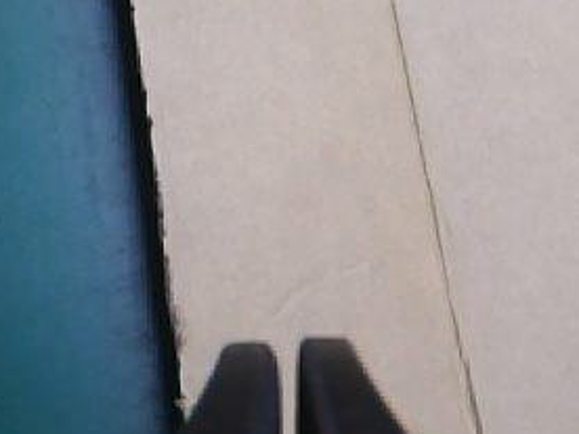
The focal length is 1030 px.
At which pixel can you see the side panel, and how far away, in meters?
[269,70], 0.348 meters

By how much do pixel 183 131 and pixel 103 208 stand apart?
0.036 meters

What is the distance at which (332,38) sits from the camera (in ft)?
1.169

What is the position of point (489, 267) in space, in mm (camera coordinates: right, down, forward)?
(68, 17, 357)

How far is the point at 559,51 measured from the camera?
1.237ft

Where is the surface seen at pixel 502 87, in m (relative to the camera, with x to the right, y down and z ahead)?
(0.076, -0.047, 0.369)

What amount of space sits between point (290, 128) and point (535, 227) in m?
0.093

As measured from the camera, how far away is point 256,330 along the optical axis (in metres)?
0.333

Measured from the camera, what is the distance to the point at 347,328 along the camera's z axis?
34.1 centimetres

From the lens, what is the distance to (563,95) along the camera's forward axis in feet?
1.229

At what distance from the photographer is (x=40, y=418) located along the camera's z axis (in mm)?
312

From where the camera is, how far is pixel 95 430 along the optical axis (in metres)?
0.315

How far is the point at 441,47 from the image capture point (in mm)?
366

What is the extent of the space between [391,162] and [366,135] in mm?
13

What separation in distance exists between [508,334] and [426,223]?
4.6 cm
